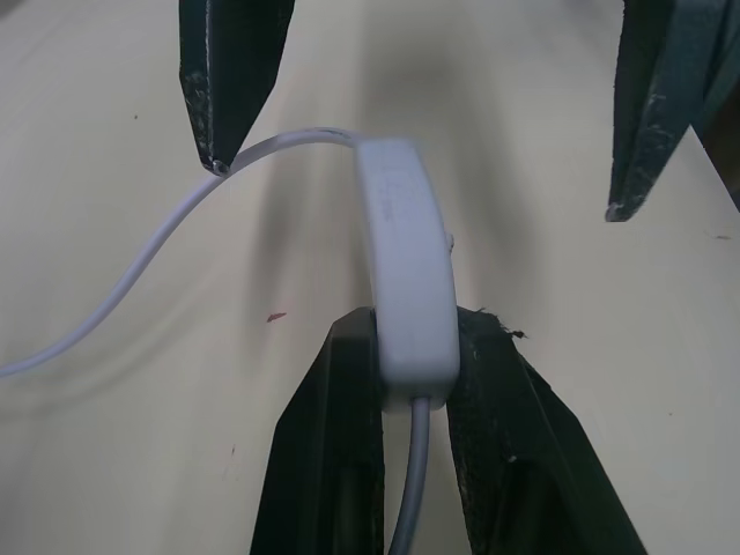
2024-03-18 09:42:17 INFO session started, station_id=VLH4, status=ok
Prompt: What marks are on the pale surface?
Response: A few small reddish and dark specks

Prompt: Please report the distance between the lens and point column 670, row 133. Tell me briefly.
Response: About 7.5cm.

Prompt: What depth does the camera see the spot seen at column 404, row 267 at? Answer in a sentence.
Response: The camera is 7.8cm from the spot seen at column 404, row 267.

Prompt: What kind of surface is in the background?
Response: A plain, pale surface

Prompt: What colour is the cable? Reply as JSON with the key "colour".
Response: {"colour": "white"}

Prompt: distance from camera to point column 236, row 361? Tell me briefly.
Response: 15.1cm, roughly.

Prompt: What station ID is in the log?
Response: The station ID in the log is VLH4.

